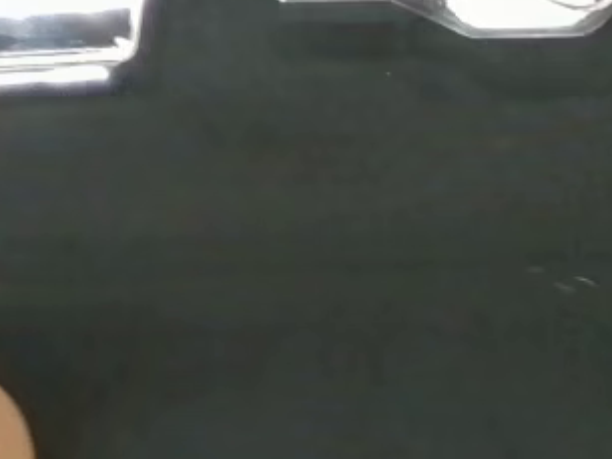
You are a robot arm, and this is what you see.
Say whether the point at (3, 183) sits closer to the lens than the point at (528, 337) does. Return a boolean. false
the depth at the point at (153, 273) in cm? 35.9
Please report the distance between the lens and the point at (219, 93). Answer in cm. 38.0
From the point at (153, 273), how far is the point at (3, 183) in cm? 5.9
